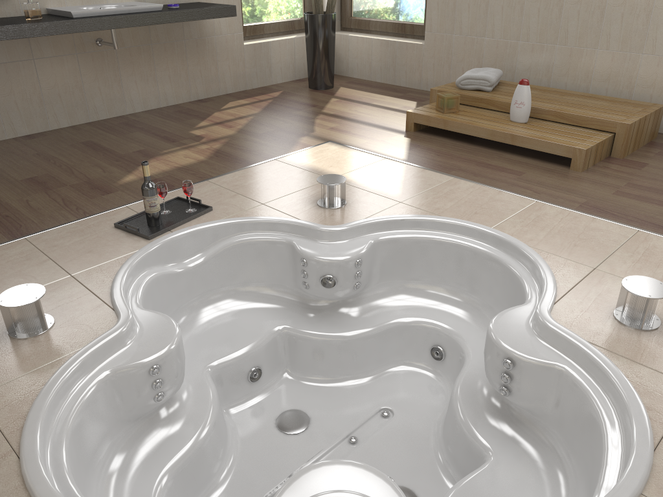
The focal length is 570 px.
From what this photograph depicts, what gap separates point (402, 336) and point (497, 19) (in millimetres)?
3034

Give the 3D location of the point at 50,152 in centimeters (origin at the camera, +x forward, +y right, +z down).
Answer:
(374, -183, -63)

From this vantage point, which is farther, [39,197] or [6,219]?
[39,197]

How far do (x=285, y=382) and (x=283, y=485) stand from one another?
122 centimetres

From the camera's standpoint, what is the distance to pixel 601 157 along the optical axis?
3479 millimetres

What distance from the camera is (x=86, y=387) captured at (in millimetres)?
1795

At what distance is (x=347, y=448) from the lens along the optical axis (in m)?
2.35

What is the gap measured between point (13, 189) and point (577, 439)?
3.01m

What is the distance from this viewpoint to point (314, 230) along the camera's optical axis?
2.66m

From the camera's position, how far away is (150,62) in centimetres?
458

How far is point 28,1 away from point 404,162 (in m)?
2.54

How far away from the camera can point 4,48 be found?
382 cm

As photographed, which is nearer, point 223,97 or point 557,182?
point 557,182

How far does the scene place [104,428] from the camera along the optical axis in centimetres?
188

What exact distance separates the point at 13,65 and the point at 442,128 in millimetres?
2937

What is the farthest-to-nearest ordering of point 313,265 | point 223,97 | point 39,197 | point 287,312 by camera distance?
point 223,97 > point 39,197 > point 287,312 > point 313,265

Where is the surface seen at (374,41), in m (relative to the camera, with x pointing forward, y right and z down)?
(5.46, 0.41, -1.97)

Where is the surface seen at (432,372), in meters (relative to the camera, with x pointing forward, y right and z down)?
(2.72, 0.48, 0.59)

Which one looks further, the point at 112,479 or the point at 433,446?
the point at 433,446

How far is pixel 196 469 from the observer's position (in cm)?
206

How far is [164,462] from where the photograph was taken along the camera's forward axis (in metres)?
1.97

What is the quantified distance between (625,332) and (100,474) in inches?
70.4

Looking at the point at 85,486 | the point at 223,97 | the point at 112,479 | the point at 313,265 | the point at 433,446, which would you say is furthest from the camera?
the point at 223,97
